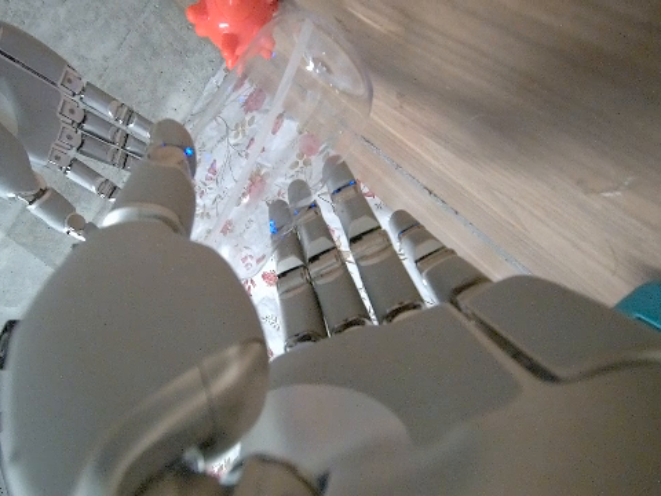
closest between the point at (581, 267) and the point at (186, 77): the point at (581, 267)
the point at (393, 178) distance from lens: 15in
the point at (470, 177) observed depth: 9in
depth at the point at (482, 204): 9in
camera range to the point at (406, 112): 8in
